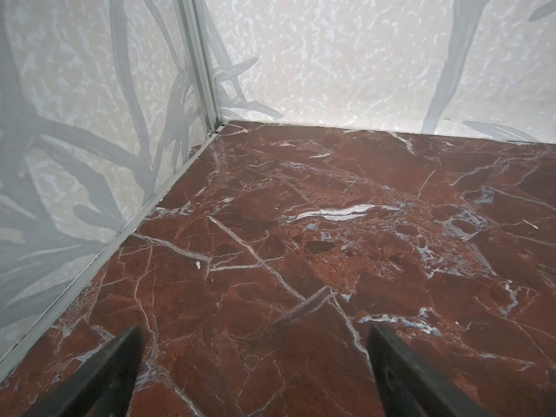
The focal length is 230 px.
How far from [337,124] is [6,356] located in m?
0.526

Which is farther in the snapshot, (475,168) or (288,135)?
(288,135)

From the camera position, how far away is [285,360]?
169 mm

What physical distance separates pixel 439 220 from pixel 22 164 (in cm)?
42.0

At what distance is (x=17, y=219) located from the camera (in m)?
0.207

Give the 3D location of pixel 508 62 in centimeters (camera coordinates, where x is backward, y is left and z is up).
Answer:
(-33.1, -29.4, 17.6)

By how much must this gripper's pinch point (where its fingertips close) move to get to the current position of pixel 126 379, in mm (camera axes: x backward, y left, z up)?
(14, 44, -7)

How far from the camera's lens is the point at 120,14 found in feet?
0.897

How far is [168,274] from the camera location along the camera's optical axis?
0.217 metres

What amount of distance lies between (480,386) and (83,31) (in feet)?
1.493

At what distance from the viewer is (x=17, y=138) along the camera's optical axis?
0.648ft

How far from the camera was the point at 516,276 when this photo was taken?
0.697 feet

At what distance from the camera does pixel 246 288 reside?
206 mm

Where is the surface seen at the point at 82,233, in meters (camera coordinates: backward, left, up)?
(-0.269, 0.246, -0.029)

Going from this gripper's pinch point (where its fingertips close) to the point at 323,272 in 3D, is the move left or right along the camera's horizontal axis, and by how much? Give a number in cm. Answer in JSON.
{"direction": "right", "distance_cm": 5.0}

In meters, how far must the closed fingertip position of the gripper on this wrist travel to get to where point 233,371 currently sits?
0.093

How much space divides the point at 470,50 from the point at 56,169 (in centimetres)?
52.6

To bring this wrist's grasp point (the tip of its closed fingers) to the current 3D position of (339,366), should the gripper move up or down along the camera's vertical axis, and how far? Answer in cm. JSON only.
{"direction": "down", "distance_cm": 5.2}

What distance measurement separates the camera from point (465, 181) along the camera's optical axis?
295 millimetres

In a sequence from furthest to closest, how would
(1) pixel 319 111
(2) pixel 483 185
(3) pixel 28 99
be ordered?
(1) pixel 319 111 > (2) pixel 483 185 > (3) pixel 28 99

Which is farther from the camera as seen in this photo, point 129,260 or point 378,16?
point 378,16

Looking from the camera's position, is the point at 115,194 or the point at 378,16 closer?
the point at 115,194

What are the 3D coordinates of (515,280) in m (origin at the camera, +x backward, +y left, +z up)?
(-0.210, -0.191, -0.054)

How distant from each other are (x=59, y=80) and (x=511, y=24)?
52.3 cm

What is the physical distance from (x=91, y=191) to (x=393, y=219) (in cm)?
35.8

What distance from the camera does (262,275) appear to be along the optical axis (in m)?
0.215

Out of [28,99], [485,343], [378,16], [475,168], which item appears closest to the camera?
[485,343]
